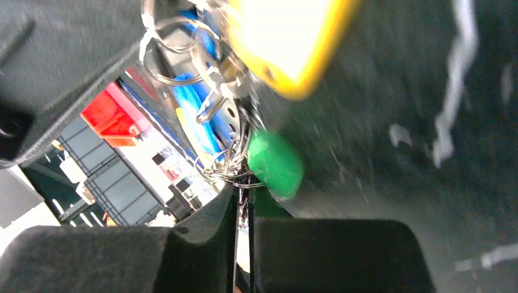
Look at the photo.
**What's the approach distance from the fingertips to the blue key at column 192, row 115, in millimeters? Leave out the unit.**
16

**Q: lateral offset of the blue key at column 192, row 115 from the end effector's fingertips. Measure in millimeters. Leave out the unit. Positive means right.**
-26

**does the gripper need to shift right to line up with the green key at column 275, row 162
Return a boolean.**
True

